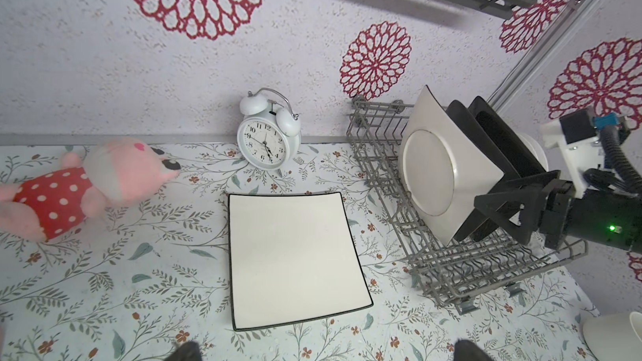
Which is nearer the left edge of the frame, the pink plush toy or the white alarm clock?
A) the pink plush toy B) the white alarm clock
A) the pink plush toy
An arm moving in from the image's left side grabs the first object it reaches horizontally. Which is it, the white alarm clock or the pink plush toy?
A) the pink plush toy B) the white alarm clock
A) the pink plush toy
